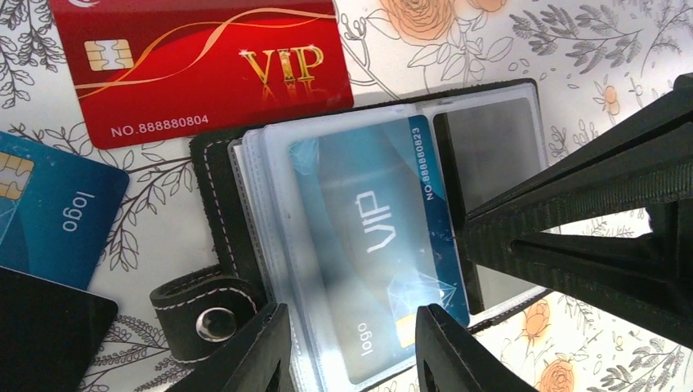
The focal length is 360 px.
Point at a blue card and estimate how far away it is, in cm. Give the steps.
Pixel: (61, 189)
Edges: (27, 273), (66, 153)
Size in the image = sqrt((66 - 27)^2 + (273 - 153)^2) = 126 px
Actual size ≈ 3.4 cm
Depth = focal length * actual size / size in the image = 360 * 3.4 / 126 = 9.7 cm
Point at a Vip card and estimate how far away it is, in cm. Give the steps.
Pixel: (186, 69)
Edges: (72, 75), (337, 32)
Size in the image = sqrt((337 - 72)^2 + (75 - 32)^2) = 268 px
Actual size ≈ 8.5 cm
Depth = focal length * actual size / size in the image = 360 * 8.5 / 268 = 11.4 cm
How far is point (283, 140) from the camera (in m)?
0.111
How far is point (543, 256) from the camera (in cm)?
11.7
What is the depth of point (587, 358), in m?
0.193
